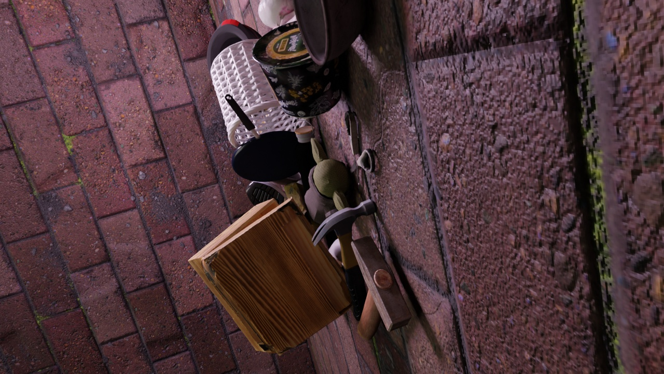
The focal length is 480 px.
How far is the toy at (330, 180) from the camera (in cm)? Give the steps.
Opposite edges: (320, 145), (316, 223)
Physical size across the view ≈ 15.2 cm
Apparent size = √((320 − 316)² + (223 − 145)²) = 78 px
Depth = focal length × physical size ÷ apparent size = 480 × 15.2 ÷ 78 = 93.5 cm
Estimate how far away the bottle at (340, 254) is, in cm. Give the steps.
Opposite edges: (331, 244), (354, 265)
Physical size across the view ≈ 6.8 cm
Apparent size = √((354 − 331)² + (265 − 244)²) = 31 px
Depth = focal length × physical size ÷ apparent size = 480 × 6.8 ÷ 31 = 105.3 cm
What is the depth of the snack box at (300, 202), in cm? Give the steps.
Opposite edges: (292, 182), (315, 230)
Physical size across the view ≈ 13.5 cm
Apparent size = √((315 − 292)² + (230 − 182)²) = 53 px
Depth = focal length × physical size ÷ apparent size = 480 × 13.5 ÷ 53 = 122.3 cm
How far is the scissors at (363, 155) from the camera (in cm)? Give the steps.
Opposite edges: (354, 112), (362, 170)
Physical size across the view ≈ 9.7 cm
Apparent size = √((362 − 354)² + (170 − 112)²) = 59 px
Depth = focal length × physical size ÷ apparent size = 480 × 9.7 ÷ 59 = 78.9 cm
